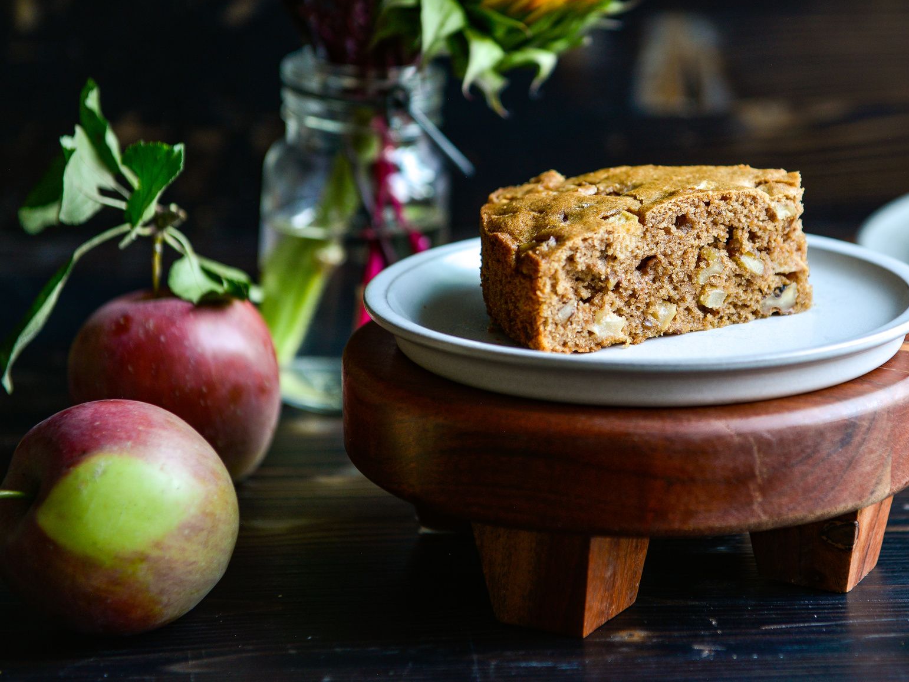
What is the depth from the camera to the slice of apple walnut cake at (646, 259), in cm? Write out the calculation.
Edges: (480, 266), (806, 247)
Physical size across the view ≈ 11.3 cm
Size in the image = √((806 - 480)² + (266 - 247)²) = 327 px
Focal length ≈ 2900 px
Depth = focal length · physical size / size in the image = 2900 · 11.3 / 327 = 100.2 cm
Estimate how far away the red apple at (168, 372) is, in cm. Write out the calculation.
Edges: (69, 385), (279, 385)
Physical size across the view ≈ 7.7 cm
Size in the image = 279 - 69 = 210 px
Depth = focal length · physical size / size in the image = 2900 · 7.7 / 210 = 106.3 cm
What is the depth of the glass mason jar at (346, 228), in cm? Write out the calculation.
Edges: (389, 68), (325, 413)
Physical size across the view ≈ 14.1 cm
Size in the image = √((389 - 325)² + (413 - 68)²) = 351 px
Depth = focal length · physical size / size in the image = 2900 · 14.1 / 351 = 116.5 cm
